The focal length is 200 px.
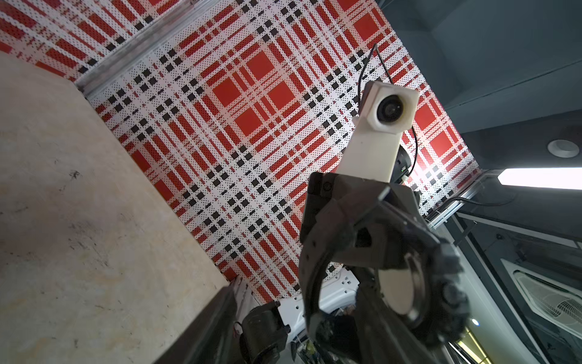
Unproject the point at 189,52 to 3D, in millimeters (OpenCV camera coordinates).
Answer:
(-347, -396, 680)

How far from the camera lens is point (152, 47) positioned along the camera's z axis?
0.666m

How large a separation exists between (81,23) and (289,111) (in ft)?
1.899

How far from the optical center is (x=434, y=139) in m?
0.757

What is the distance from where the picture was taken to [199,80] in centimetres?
68.5

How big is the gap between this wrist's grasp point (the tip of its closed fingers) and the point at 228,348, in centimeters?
3.4

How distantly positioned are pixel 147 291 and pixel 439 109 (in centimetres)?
99.9

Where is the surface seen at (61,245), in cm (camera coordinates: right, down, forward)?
(-34.0, 9.0, 29.8)

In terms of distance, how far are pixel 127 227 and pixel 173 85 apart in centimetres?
47.0

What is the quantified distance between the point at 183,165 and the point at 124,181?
0.649 ft

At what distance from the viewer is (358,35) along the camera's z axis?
739 mm

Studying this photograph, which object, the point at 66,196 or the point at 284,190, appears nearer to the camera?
the point at 66,196

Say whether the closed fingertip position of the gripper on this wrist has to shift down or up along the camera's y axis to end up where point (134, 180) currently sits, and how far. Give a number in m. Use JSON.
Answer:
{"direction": "up", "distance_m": 0.048}

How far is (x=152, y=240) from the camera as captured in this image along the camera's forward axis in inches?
18.20

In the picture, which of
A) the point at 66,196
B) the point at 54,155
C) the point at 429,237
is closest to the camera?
the point at 429,237

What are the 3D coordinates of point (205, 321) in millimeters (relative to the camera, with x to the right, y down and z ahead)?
(-31, 46, 72)

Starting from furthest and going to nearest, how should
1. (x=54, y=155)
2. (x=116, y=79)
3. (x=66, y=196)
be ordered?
1. (x=116, y=79)
2. (x=54, y=155)
3. (x=66, y=196)

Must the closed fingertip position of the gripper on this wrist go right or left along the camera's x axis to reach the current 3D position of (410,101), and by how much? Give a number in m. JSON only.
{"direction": "right", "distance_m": 0.088}

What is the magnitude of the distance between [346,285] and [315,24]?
2.566 feet

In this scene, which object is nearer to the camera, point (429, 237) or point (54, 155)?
point (429, 237)

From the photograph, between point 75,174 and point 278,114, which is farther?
point 278,114

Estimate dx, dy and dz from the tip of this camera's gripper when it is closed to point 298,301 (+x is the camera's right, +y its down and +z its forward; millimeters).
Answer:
(9, 184, 327)

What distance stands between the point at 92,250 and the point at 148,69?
1.911ft

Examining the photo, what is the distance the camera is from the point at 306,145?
2.364ft

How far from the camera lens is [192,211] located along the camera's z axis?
0.695 m

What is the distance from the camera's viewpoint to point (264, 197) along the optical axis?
0.716m

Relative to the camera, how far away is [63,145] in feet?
1.356
